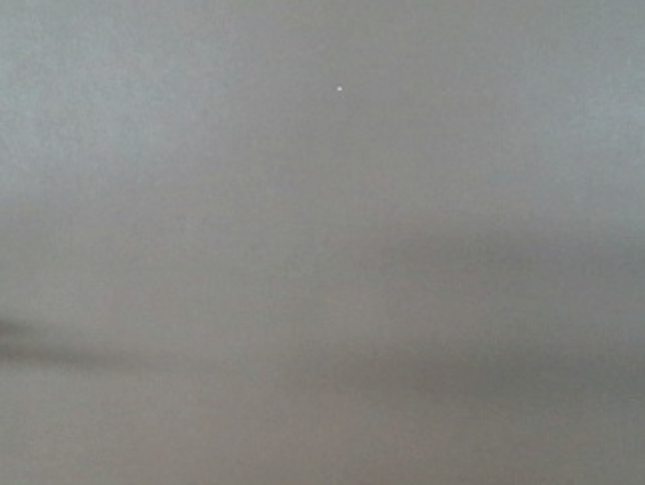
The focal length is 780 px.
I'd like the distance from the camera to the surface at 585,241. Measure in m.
About 0.613 m
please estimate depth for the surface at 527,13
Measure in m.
About 0.592 m
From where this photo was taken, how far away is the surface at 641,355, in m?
About 0.625 m
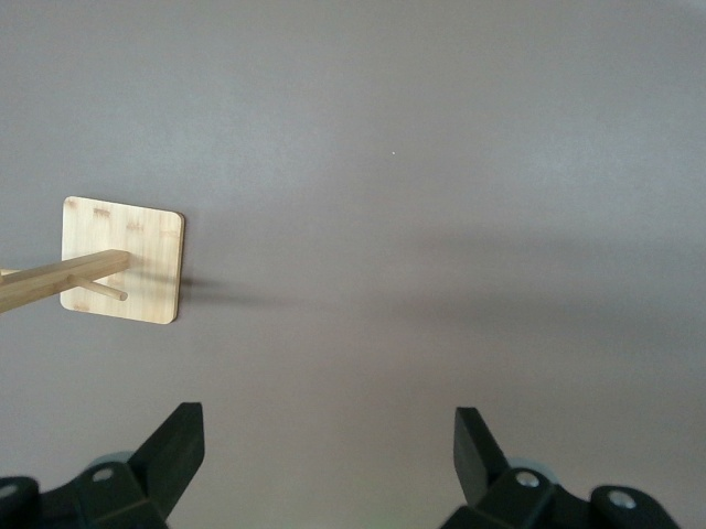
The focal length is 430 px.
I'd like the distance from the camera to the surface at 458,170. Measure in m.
About 0.582 m
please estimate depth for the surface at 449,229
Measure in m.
About 0.596 m
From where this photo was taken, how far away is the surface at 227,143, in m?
About 0.574 m
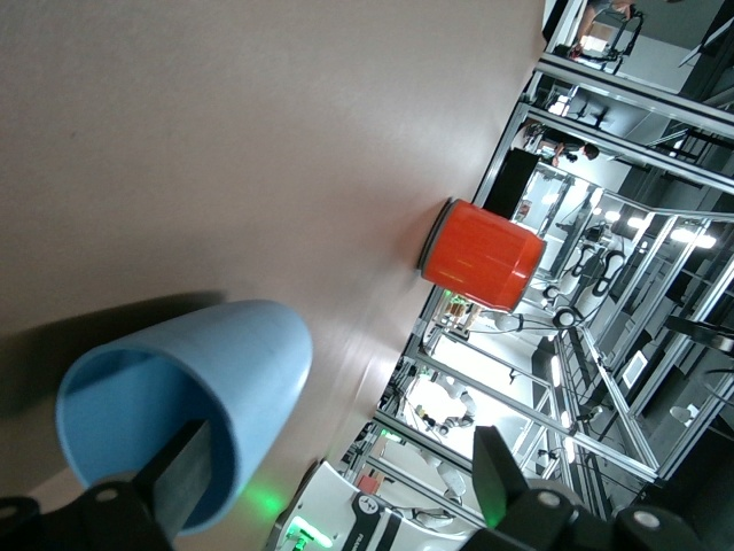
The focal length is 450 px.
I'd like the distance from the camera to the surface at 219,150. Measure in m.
About 0.192 m
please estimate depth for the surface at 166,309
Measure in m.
About 0.207 m
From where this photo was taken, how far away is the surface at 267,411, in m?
About 0.184 m
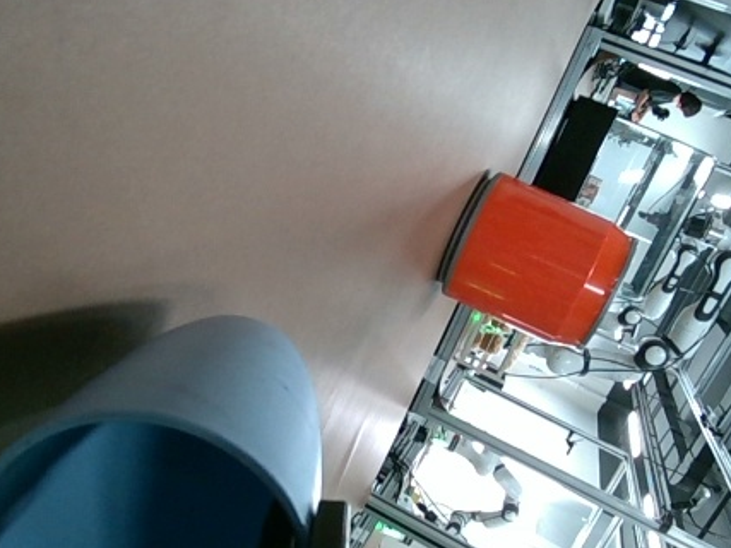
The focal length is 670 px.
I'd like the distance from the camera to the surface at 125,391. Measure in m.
About 0.138 m
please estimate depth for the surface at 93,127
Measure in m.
About 0.160 m
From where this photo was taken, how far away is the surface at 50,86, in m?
About 0.142 m
